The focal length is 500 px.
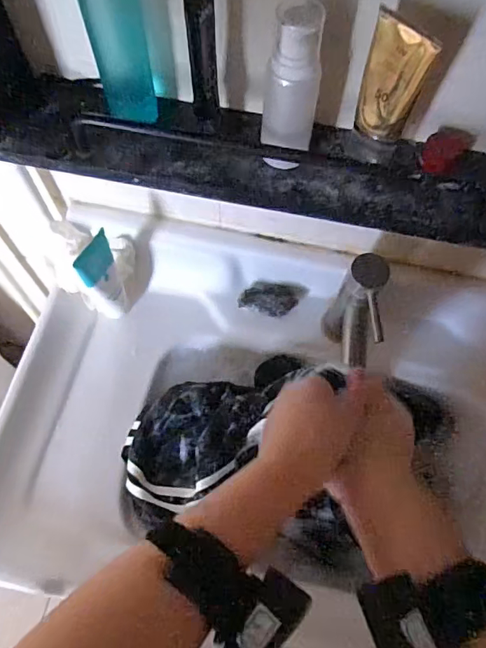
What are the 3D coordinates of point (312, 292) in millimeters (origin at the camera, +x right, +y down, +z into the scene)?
(100, -45, 718)

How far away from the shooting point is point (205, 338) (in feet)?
2.400

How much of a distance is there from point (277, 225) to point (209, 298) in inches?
5.69

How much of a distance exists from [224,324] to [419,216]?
0.353 metres

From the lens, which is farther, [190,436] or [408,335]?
[408,335]

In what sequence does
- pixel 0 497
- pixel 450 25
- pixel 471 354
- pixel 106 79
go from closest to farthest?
pixel 450 25 → pixel 106 79 → pixel 0 497 → pixel 471 354

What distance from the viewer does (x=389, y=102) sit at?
0.382 metres

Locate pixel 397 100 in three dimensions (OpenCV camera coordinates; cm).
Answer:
(11.8, -17.1, 37.6)

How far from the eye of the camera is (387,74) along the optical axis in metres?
0.367

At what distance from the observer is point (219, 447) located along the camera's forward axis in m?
0.615

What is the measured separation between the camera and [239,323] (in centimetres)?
73.1

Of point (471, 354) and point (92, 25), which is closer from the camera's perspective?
point (92, 25)

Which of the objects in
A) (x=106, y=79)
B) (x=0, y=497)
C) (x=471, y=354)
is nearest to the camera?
(x=106, y=79)

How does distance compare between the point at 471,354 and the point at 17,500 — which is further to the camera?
the point at 471,354

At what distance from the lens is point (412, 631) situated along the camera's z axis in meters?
0.294

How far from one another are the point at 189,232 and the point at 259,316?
0.511ft

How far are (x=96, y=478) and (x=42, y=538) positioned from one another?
90 mm

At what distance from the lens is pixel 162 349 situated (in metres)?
0.724

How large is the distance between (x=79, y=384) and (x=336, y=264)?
1.274 feet

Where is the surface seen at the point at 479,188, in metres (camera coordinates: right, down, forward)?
(0.209, -0.119, 0.437)

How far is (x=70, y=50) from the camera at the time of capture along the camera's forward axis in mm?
456

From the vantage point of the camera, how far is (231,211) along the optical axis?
67.9 centimetres

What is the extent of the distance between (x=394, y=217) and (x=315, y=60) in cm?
15.4
